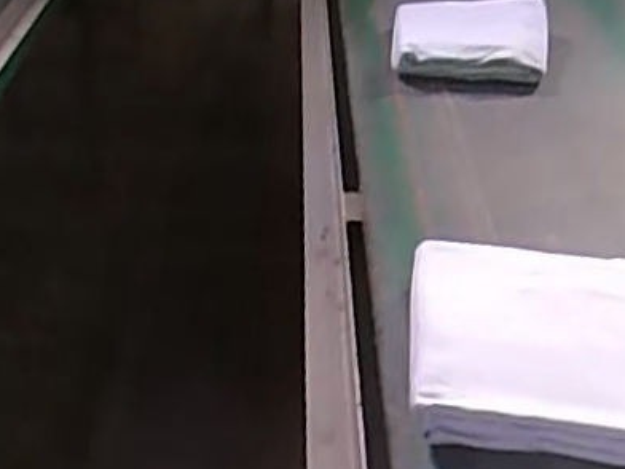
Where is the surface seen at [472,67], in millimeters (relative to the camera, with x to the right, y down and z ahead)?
(205, -218, 1327)

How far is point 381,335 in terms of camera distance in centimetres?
86.7

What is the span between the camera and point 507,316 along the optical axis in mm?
817

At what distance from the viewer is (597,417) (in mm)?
714

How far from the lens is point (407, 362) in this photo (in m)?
0.794

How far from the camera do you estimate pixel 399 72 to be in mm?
1359

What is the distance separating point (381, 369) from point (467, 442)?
0.326ft

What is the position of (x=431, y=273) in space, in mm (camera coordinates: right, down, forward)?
(102, 34, 885)

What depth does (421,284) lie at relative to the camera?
34.38 inches

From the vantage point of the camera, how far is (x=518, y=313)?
32.22 inches

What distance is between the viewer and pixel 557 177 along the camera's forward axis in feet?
4.298

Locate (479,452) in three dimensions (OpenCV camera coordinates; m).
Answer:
(0.119, 0.158, 0.738)

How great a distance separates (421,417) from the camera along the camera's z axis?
0.733 meters
